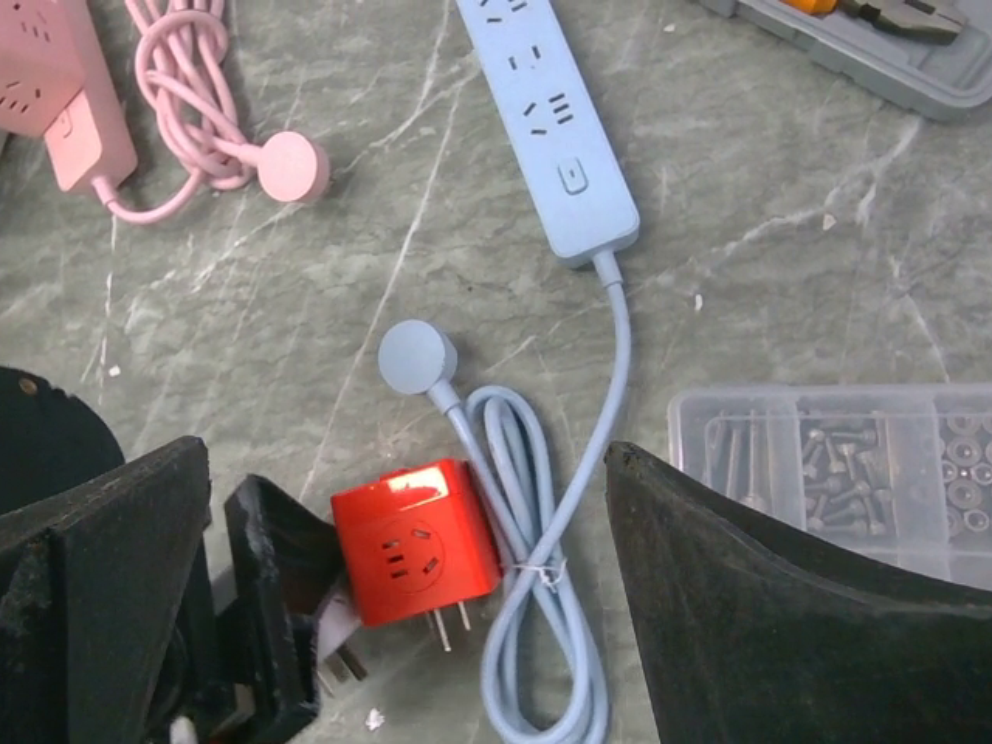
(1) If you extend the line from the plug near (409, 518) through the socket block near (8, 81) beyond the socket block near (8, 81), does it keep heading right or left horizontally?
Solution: Left.
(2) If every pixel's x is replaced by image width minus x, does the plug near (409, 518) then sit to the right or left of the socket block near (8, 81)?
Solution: Left.
